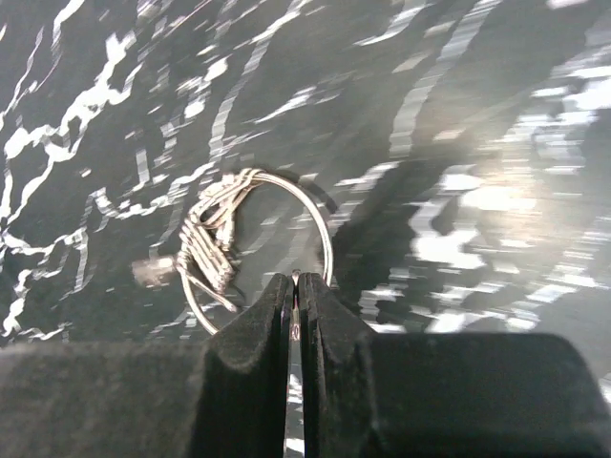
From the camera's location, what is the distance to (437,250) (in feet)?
0.534

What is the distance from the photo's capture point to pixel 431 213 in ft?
0.529

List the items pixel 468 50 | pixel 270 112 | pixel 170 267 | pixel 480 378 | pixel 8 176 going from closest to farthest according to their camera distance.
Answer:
1. pixel 480 378
2. pixel 468 50
3. pixel 270 112
4. pixel 170 267
5. pixel 8 176

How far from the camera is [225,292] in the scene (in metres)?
0.199

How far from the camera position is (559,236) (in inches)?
5.81

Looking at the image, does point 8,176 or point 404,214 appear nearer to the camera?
point 404,214

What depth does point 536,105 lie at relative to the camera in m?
0.143

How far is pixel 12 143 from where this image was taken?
0.230 metres

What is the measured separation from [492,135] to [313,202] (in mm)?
79

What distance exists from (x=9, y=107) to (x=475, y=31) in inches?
10.26

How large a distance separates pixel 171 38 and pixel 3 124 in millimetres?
132

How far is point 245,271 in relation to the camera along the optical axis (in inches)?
7.62

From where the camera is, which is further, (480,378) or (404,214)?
(404,214)

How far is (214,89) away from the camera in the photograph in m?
0.183

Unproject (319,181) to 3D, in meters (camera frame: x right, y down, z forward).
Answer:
(0.006, -0.024, 0.174)

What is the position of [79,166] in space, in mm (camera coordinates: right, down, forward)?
(-132, -38, 217)

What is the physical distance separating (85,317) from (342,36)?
8.64 inches

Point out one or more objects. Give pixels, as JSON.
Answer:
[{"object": "keyring", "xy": [323, 229]}]
